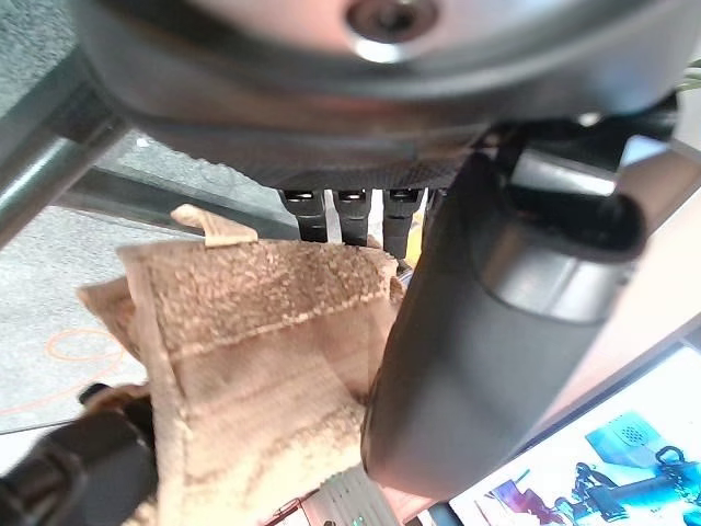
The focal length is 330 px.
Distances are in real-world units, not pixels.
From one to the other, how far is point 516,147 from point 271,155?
4.3cm

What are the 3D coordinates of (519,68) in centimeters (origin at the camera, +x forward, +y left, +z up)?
(4.4, -2.0, 2.8)

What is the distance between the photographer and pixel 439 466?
0.074 meters

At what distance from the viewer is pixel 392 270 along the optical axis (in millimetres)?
142

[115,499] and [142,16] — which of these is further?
[115,499]

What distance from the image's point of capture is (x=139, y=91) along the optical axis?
0.166ft

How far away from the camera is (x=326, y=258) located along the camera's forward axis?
0.422 feet

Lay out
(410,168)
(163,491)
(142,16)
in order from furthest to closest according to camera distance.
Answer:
(163,491) > (410,168) > (142,16)

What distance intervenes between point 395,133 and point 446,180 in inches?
1.06

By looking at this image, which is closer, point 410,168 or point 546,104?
point 546,104

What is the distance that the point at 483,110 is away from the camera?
49 millimetres

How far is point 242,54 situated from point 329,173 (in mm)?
36

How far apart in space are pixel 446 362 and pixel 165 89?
0.062 meters

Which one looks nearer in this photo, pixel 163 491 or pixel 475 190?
pixel 475 190

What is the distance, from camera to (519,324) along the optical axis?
0.167 feet

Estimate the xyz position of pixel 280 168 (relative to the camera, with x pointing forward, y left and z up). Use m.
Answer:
(0.073, 0.019, 0.024)

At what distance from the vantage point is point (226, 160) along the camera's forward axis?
0.066m

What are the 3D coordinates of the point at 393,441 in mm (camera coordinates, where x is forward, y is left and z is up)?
(75, -6, -37)

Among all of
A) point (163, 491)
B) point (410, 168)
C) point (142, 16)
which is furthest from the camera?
point (163, 491)

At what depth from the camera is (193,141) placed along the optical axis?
6.0 cm

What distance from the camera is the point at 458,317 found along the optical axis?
0.055 metres

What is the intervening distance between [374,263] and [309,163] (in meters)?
0.074

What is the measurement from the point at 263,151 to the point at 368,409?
6.9 centimetres
